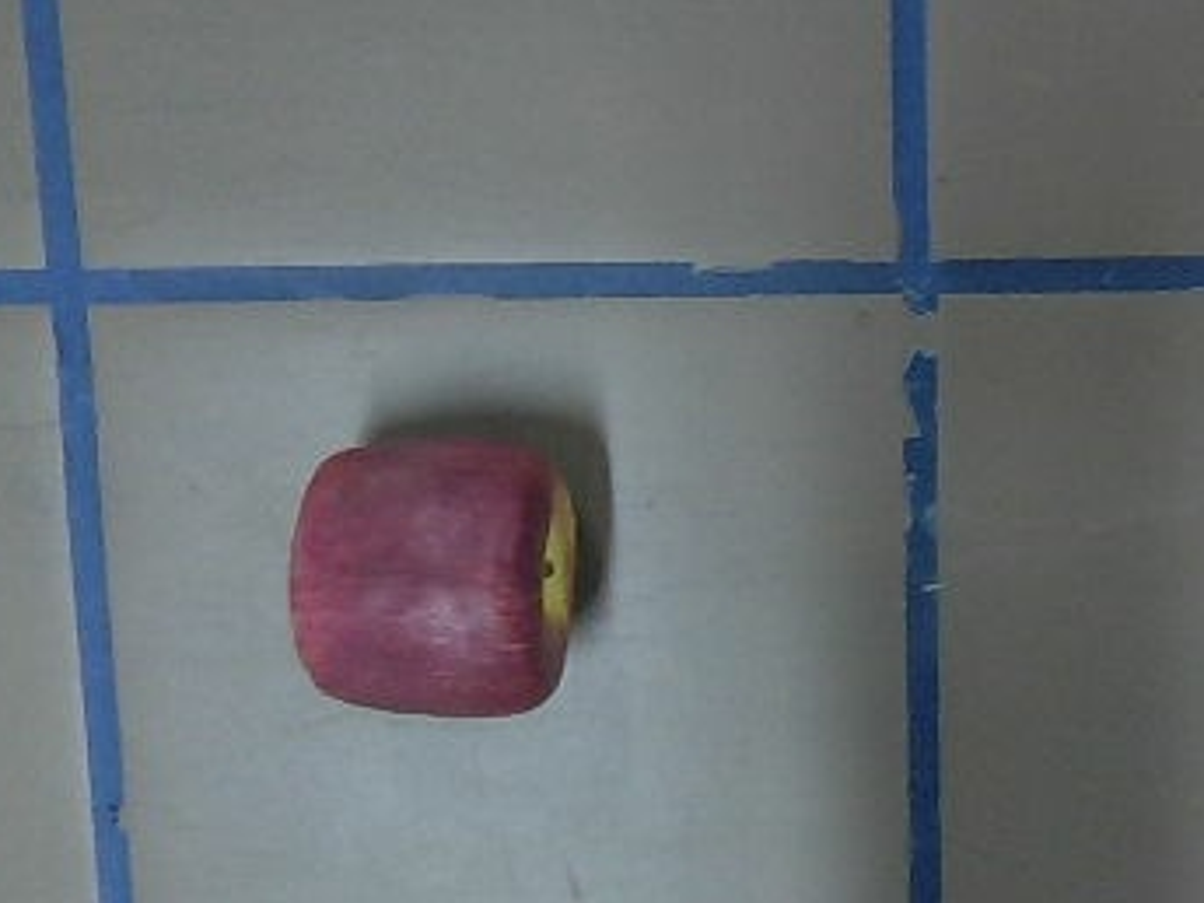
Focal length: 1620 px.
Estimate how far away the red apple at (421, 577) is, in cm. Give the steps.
Actual size ≈ 7.1 cm
Opposite edges: (292, 577), (572, 577)
Size in pixels = 572 - 292 = 280 px
Depth = focal length * actual size / size in pixels = 1620 * 7.1 / 280 = 41.1 cm
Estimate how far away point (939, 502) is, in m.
0.47
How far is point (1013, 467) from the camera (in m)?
0.47
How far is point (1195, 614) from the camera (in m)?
0.48
